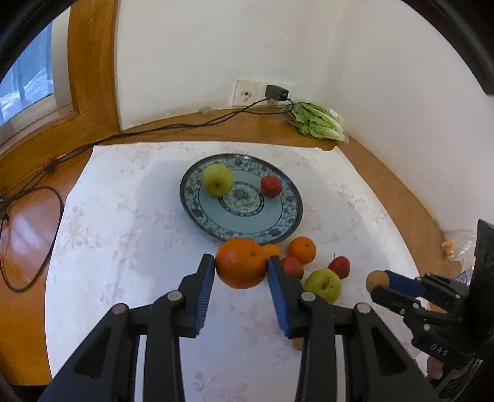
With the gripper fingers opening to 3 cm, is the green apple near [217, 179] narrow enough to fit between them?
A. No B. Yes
A
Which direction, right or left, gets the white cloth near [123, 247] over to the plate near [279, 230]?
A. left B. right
B
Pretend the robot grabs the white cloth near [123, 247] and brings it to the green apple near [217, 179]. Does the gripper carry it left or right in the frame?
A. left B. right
B
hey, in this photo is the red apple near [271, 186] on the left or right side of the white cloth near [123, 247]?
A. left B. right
B
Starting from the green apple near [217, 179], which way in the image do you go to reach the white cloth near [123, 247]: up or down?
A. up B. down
B
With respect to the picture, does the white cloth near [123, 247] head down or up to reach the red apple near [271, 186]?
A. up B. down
A
